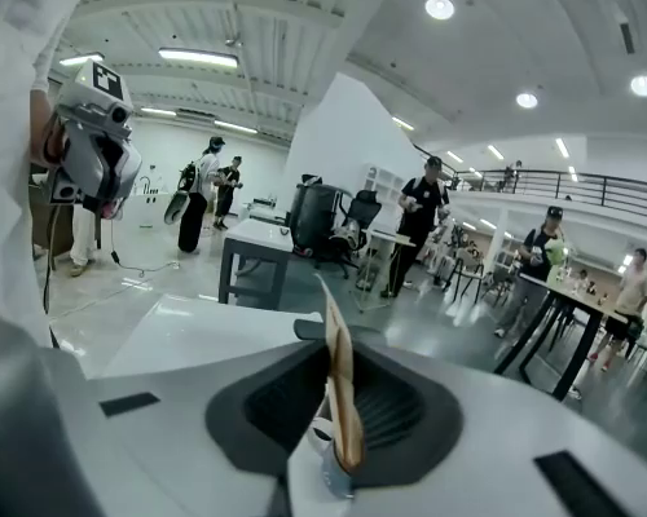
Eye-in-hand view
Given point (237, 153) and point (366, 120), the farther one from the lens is point (237, 153).
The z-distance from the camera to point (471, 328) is 1.77 m.
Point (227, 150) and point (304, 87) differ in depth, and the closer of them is point (304, 87).
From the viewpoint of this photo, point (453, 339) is 1.51 m away.
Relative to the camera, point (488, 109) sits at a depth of 3.84 m.
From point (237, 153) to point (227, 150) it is 0.30 m.
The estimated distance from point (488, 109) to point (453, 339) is 7.09 m.
